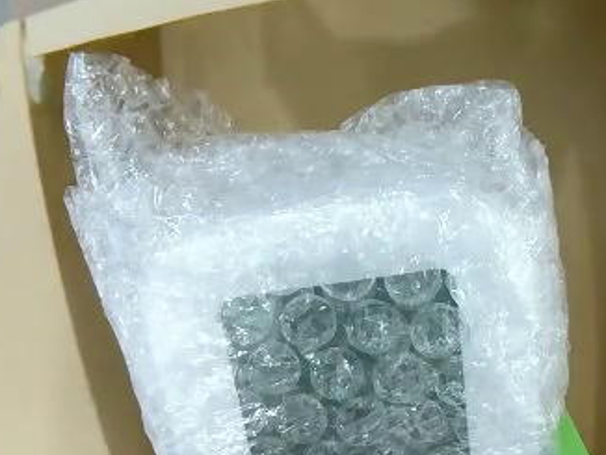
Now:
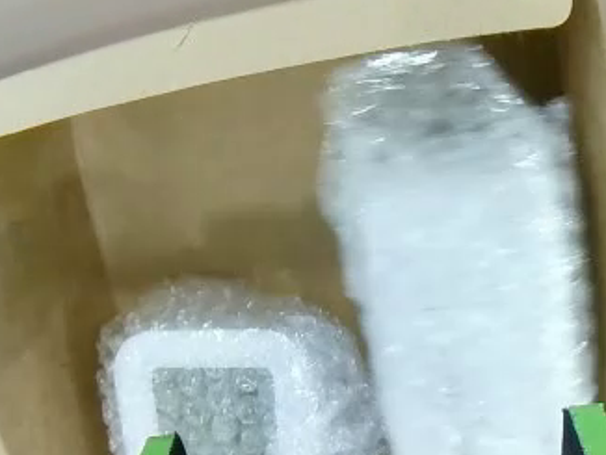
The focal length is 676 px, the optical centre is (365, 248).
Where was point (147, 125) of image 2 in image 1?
[232, 60]
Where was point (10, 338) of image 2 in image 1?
hidden
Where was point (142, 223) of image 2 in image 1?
hidden
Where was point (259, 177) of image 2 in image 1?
[335, 112]
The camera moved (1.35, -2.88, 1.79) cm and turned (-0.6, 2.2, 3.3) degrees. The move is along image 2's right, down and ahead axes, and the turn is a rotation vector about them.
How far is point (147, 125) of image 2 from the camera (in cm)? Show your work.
Same point in image 1: (232, 60)
Lens distortion: too large to triangulate
Estimated depth ≈ 24.0 cm
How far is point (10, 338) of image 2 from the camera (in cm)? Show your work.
Same point in image 1: hidden, so can't triangulate
Estimated depth ≈ 20.5 cm
